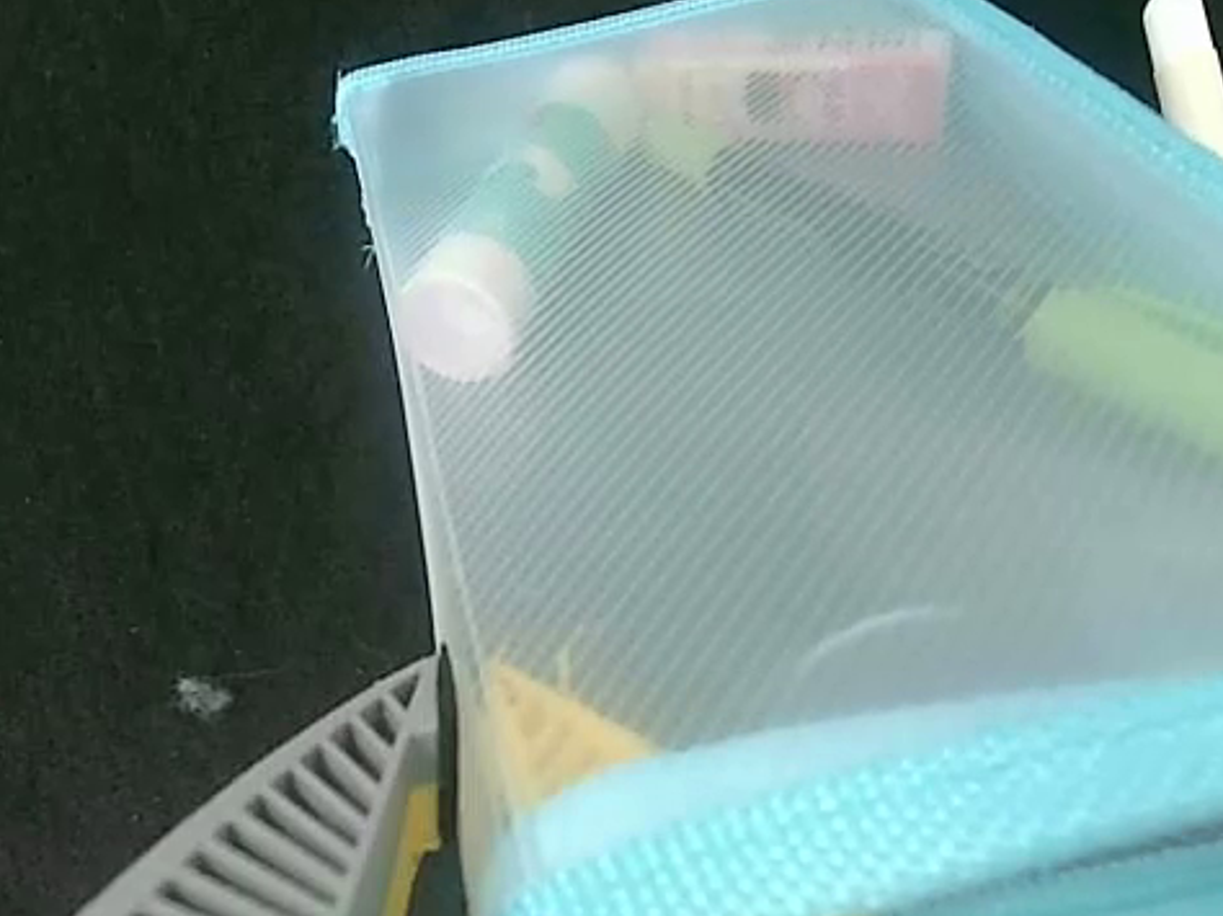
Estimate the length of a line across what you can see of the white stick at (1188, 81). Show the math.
Actual size ≈ 1.7 cm
Edges: (1156, 89), (1221, 73)
Size in the image = √((1221 − 1156)² + (89 − 73)²) = 67 px
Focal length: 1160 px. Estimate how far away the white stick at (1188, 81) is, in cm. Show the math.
Depth = focal length × actual size ÷ size in the image = 1160 × 1.7 ÷ 67 = 29.4 cm
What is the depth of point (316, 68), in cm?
33.9
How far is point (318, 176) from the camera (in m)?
0.337
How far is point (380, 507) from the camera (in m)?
0.325
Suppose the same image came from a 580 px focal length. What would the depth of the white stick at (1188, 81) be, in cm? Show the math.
Depth = focal length × actual size ÷ size in the image = 580 × 1.7 ÷ 67 = 14.7 cm
